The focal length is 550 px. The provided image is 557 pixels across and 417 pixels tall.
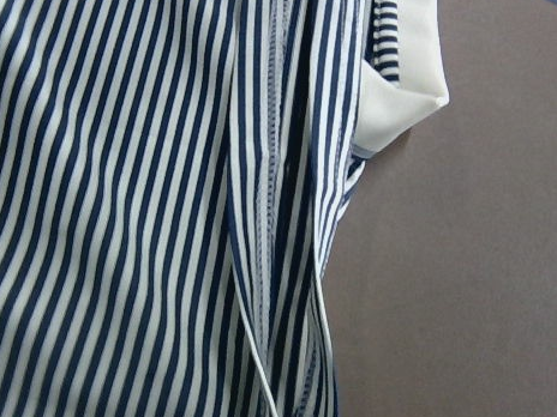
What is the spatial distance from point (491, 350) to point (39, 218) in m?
0.184

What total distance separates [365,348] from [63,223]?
0.122 m

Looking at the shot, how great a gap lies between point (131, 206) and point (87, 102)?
45mm

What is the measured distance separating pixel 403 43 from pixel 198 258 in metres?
0.133

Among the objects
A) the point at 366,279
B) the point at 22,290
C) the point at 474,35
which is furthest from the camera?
the point at 474,35

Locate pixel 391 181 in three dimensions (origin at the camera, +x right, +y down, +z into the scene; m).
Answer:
(0.049, -0.012, 0.240)

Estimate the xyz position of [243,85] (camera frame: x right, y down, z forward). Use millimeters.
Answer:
(-14, -49, 219)

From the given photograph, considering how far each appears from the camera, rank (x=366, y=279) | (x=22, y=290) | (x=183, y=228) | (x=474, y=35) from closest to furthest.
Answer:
(x=22, y=290) → (x=183, y=228) → (x=366, y=279) → (x=474, y=35)

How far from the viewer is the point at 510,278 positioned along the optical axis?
242mm

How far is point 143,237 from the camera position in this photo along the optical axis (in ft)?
0.653

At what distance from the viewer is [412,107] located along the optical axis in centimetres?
23.0

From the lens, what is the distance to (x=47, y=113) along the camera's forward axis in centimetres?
19.9

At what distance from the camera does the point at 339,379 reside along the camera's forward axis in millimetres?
211

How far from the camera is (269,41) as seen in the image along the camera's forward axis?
8.92 inches

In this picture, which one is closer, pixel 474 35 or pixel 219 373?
pixel 219 373

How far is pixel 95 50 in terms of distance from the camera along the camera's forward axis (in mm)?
217

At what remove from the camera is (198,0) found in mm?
227

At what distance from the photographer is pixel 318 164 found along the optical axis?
0.215 metres

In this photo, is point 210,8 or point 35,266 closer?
point 35,266

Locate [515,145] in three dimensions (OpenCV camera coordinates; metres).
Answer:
(0.110, -0.029, 0.262)

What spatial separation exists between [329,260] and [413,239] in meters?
0.039

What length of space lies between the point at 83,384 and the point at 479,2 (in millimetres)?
250

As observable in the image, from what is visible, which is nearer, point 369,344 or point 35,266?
point 35,266
